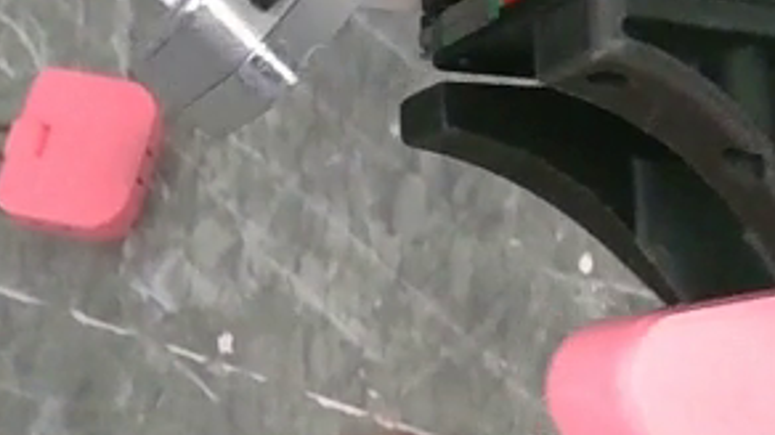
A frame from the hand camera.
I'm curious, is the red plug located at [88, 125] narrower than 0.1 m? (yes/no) yes
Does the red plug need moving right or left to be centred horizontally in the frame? right
